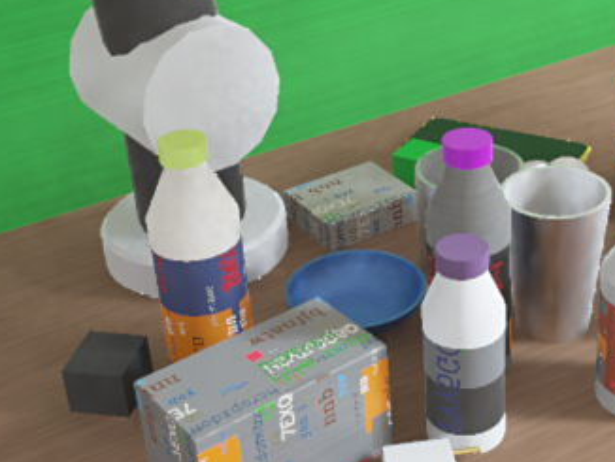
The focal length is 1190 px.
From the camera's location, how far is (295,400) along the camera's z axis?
66.4cm

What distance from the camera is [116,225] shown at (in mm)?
929

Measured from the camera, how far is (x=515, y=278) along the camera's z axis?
2.612 feet

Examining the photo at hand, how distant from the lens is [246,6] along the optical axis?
4.265 feet

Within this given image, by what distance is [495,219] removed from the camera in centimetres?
71.7

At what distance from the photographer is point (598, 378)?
0.74 m

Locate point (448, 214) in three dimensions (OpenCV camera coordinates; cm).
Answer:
(8.5, -1.0, 71.9)

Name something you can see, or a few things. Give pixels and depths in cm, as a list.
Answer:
- box (351,206): 94.4 cm

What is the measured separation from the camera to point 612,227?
934 millimetres

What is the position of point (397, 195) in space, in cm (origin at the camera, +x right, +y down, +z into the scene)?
(7.2, -2.9, 95.4)

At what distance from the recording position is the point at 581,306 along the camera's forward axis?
79.4cm
